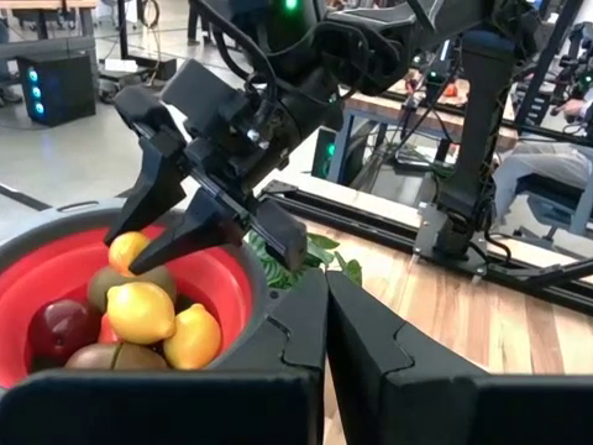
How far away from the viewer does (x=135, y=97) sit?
0.30 m

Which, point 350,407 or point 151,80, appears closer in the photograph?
point 350,407

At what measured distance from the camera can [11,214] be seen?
206.2cm

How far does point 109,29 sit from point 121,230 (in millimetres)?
5171

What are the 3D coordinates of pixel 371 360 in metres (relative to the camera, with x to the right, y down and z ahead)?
(0.012, 0.022, 0.065)

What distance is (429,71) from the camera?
5.794 feet

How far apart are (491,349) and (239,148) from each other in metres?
0.48

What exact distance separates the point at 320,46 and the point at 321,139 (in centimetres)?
209.7

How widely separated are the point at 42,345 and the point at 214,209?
155 mm

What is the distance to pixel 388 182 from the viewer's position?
2706mm

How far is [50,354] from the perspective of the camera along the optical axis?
272 millimetres

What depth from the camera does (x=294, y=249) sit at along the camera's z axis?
0.849 ft

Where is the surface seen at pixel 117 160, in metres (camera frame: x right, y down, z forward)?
(-1.245, -0.435, 2.760)

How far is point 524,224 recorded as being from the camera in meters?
2.48

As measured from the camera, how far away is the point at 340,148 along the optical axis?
70.35 inches

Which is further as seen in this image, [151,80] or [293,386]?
[151,80]

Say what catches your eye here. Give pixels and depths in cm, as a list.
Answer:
- bowl (3, 283): 27.2 cm

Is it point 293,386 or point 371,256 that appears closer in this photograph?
point 293,386
